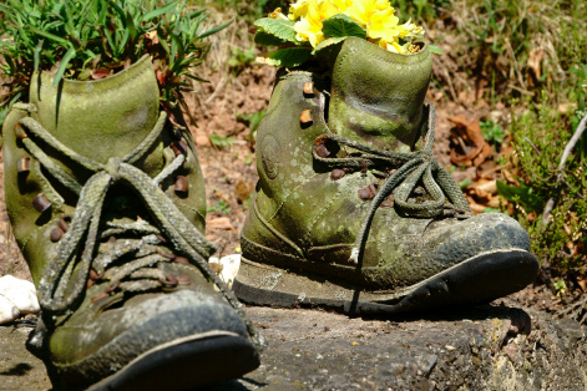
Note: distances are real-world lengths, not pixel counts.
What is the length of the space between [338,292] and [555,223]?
1.45 m

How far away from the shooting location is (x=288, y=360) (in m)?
1.99

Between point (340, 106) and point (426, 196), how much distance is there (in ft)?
1.31

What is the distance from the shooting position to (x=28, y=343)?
1.86 m

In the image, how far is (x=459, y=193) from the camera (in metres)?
2.52

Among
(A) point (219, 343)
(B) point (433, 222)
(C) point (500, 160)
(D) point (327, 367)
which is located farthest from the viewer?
(C) point (500, 160)

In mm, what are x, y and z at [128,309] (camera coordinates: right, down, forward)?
(-330, 229, 1554)

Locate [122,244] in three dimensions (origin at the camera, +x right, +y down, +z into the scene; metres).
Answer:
(-0.39, 0.11, 1.78)

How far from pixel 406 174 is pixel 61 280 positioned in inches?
46.7

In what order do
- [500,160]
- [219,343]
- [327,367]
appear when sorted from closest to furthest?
[219,343]
[327,367]
[500,160]

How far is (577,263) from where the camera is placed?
3.63 meters

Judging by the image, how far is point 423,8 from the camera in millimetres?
4705

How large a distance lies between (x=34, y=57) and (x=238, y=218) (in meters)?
2.29

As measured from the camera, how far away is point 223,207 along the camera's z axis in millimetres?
4185

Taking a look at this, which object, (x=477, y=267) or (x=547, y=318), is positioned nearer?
(x=477, y=267)

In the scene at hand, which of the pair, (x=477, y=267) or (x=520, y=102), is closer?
(x=477, y=267)

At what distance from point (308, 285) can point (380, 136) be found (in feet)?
1.82

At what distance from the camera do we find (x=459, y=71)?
4.70 metres

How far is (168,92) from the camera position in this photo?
2063 mm

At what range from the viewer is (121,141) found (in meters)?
1.91

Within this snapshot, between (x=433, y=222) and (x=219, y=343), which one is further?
(x=433, y=222)

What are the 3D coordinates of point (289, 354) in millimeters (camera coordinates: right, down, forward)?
(-10, 416, 2037)

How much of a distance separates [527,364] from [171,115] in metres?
1.37
